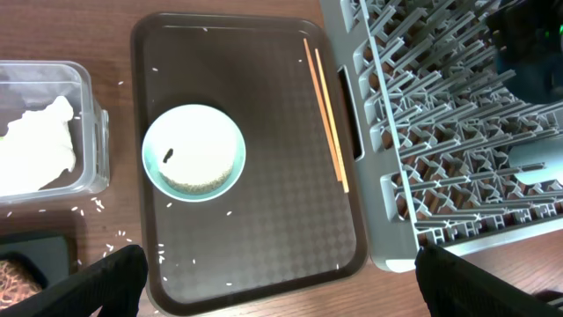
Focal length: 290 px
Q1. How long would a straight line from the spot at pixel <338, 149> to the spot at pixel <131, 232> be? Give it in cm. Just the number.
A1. 30.8

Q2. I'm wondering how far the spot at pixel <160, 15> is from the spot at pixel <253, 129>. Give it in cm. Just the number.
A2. 21.3

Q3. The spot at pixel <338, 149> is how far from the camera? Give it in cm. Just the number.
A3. 44.6

